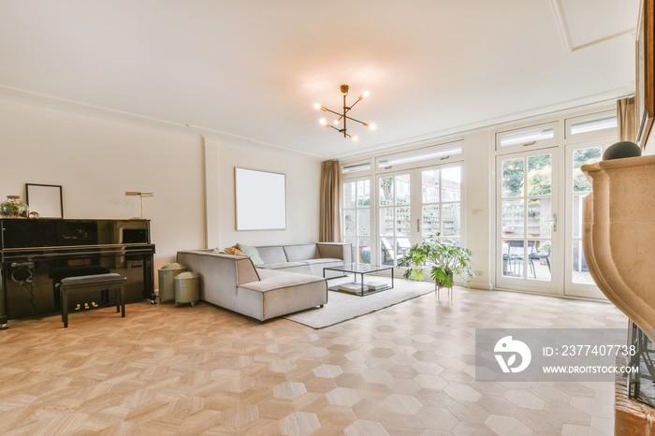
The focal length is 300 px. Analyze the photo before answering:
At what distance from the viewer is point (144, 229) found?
13.6 feet

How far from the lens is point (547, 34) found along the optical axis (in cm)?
244

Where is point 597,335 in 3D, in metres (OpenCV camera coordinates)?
(2.49, 1.08, 2.75)

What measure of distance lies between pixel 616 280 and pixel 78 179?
16.8 feet

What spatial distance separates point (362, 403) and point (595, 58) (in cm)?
363

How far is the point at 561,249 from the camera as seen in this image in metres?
4.20

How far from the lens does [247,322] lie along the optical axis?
3295 millimetres

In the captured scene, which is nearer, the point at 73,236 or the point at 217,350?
the point at 217,350

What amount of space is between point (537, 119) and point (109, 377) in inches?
225

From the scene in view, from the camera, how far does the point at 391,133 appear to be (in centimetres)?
507

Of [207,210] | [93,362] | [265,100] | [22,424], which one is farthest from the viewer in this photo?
[207,210]

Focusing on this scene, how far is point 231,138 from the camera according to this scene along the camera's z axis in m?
5.18

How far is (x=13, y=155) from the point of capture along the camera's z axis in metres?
3.50

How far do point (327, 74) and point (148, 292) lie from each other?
370 cm

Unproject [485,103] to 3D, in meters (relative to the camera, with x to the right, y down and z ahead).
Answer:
(2.02, -1.47, 3.82)

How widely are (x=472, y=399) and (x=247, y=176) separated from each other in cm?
493

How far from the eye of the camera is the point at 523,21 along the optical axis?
7.51 ft

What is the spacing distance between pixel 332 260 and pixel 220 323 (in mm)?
2975

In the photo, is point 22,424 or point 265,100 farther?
point 265,100

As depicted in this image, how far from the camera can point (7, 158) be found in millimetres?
3469

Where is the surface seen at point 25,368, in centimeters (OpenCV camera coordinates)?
(-225, 112, 223)

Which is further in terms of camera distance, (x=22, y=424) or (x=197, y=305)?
(x=197, y=305)

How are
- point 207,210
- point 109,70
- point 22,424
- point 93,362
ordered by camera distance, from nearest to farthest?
point 22,424 < point 93,362 < point 109,70 < point 207,210
